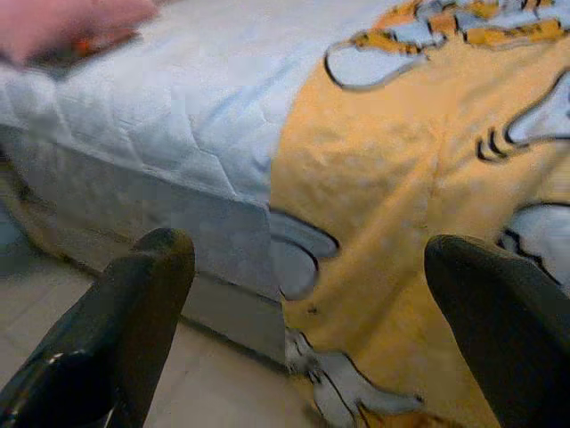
Query: Find the distance between the yellow blanket seen at x=392, y=178 and the point at x=181, y=215. I need it in millimeters. Roughly is fine. Answer in a sentence.
Result: The distance is about 317 millimetres.
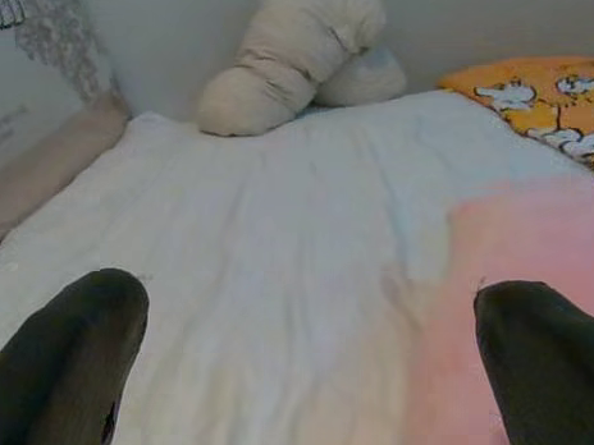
Query: Find the distance between the point at x=529, y=68 and the cream plush toy seen at x=296, y=51. I need it in millimeters. Roughly is fine. Answer in a sentence.
Result: The distance is about 507 millimetres.
